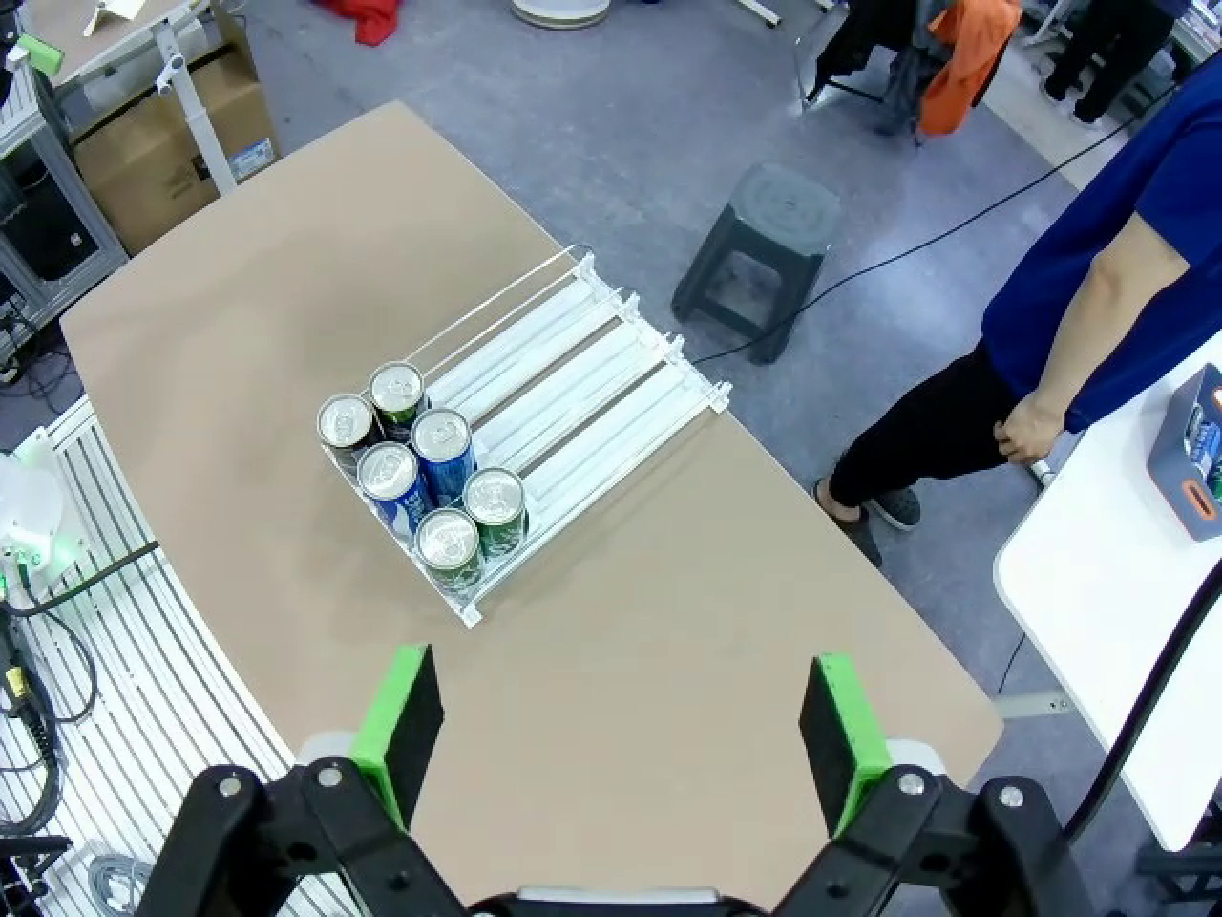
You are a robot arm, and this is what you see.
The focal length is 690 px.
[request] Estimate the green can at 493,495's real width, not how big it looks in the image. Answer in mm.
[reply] Just about 44 millimetres.
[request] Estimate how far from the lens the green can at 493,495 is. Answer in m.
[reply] Roughly 0.56 metres.
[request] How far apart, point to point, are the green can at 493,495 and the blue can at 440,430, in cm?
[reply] Best guess: 8 centimetres.
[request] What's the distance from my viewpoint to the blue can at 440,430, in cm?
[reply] 51 centimetres from the camera.
